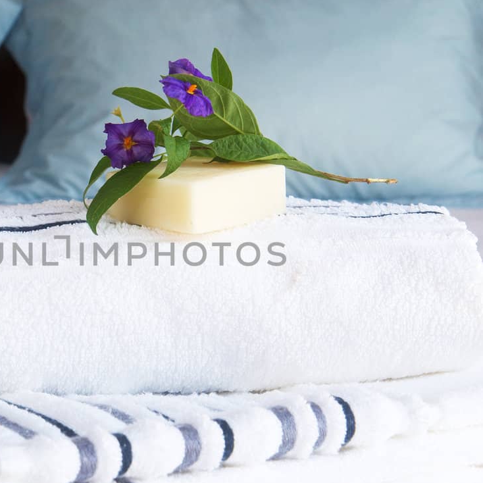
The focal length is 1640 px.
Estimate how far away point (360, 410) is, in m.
0.809
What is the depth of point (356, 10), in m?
1.862
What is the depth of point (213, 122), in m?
0.937
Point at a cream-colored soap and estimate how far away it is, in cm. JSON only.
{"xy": [204, 197], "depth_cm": 87.7}
